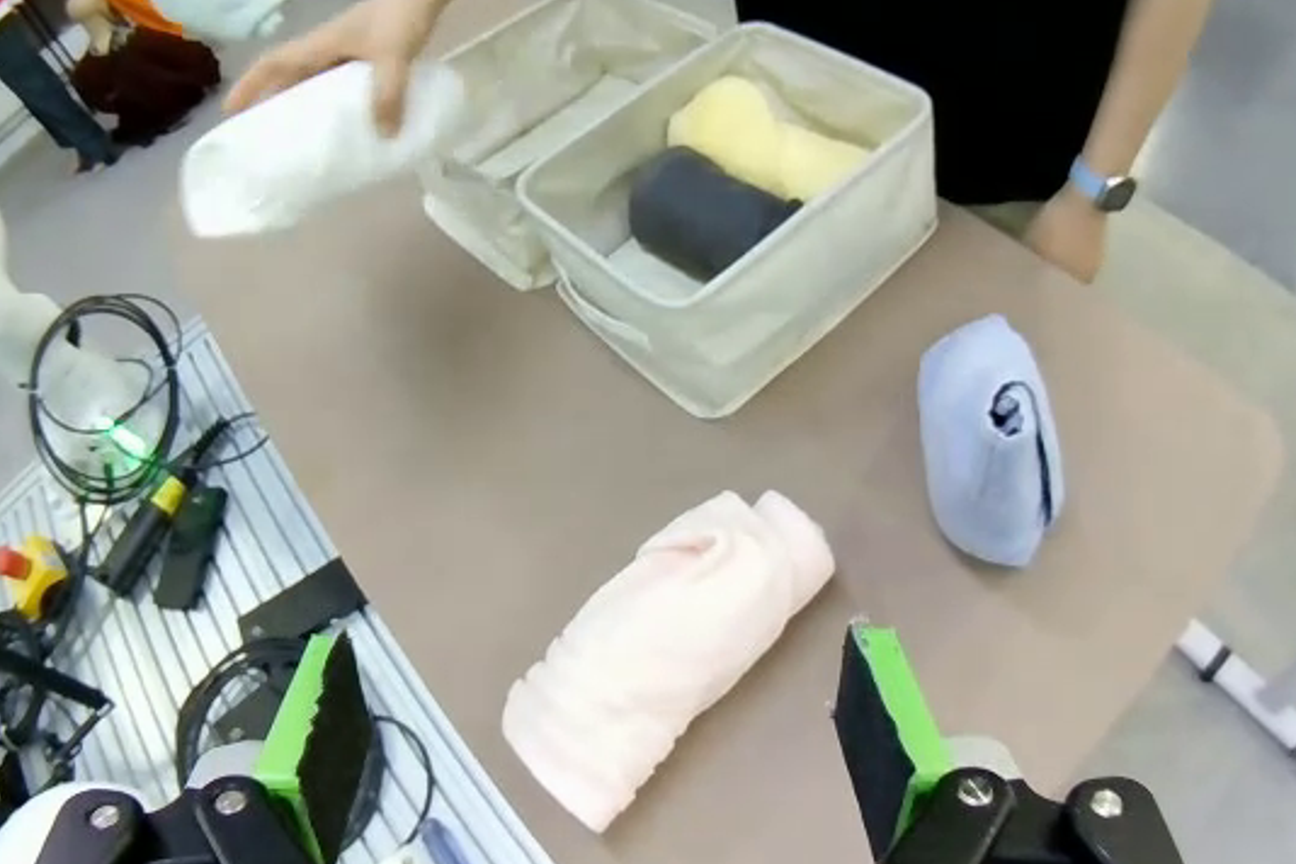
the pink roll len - 23.7 cm
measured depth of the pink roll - 50.5 cm
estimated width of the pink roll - 10.1 cm
